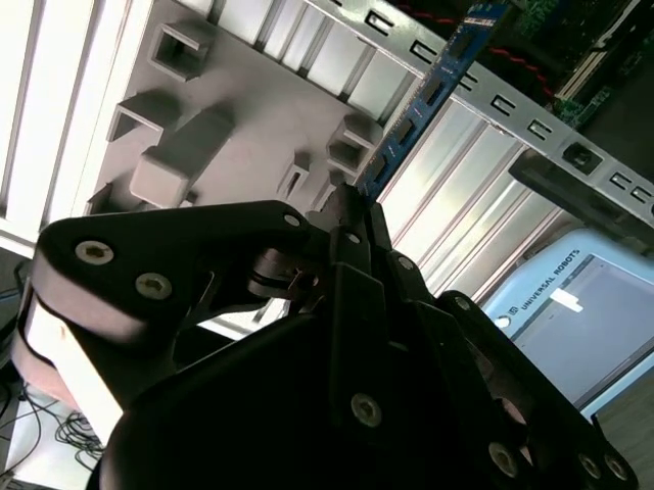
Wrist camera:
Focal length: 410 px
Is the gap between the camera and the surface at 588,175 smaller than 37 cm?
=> yes
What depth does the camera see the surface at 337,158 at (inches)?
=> 12.9 in from the camera.
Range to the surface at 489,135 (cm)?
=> I'd say 35.8 cm.
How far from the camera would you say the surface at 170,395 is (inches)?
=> 2.4 in or so.
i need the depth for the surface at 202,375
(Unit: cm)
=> It's about 6.6 cm away.
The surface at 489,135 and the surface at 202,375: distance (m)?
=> That's roughly 0.355 m.
